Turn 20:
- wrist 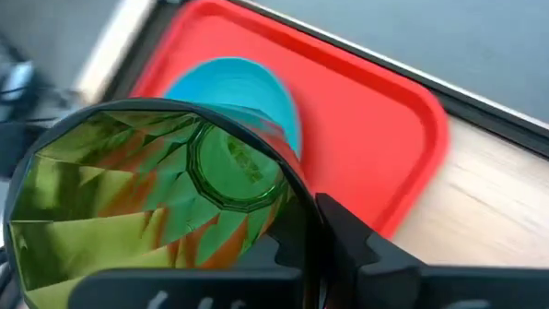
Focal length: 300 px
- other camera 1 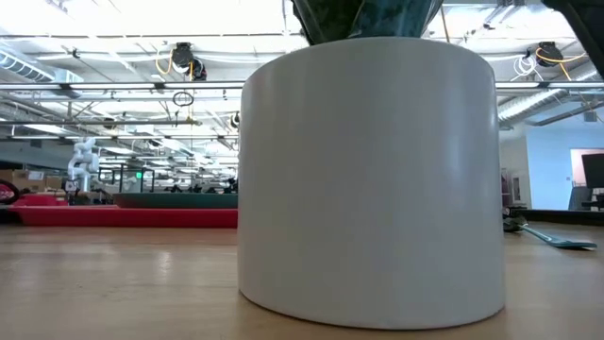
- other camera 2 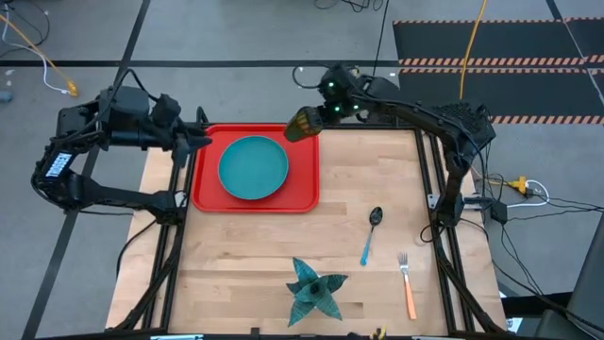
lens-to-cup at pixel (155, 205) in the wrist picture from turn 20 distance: 13.2 cm
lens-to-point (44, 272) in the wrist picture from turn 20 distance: 9.3 cm
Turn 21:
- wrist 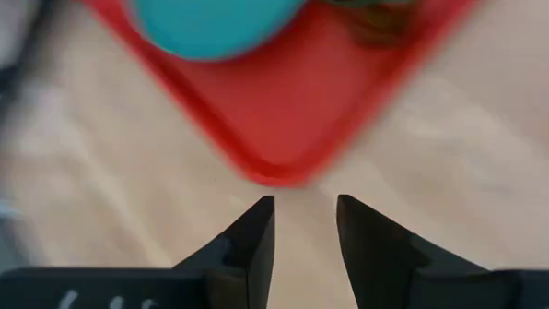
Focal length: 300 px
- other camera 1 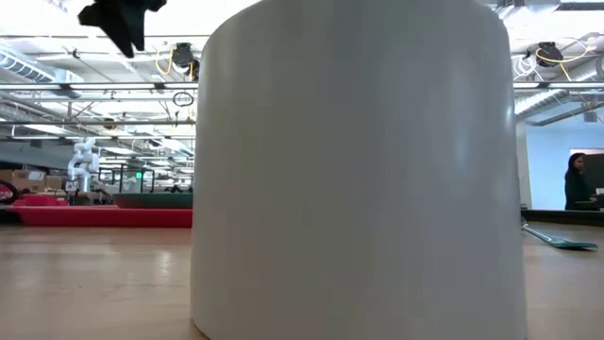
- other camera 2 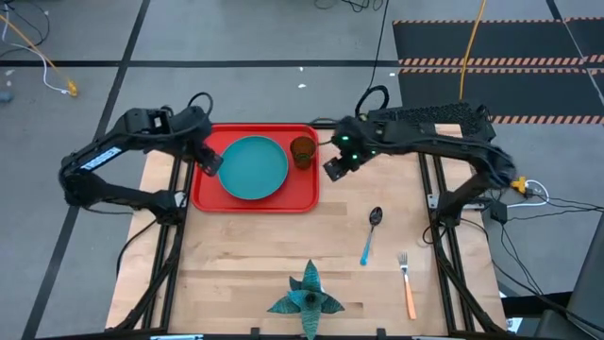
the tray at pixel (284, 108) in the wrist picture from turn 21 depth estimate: 31.5 cm
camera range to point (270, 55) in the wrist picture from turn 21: 32.4 cm
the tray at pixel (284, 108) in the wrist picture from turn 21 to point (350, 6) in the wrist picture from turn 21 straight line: 11.7 cm
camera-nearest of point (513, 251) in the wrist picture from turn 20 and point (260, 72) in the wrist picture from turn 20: point (513, 251) in the wrist picture from turn 20
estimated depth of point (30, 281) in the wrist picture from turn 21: 3.6 cm
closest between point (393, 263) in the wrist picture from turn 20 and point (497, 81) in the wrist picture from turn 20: point (393, 263) in the wrist picture from turn 20
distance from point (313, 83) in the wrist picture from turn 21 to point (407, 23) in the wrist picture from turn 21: 9.7 cm
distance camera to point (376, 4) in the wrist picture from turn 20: 39.2 cm
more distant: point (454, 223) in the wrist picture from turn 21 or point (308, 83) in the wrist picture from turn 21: point (308, 83) in the wrist picture from turn 21
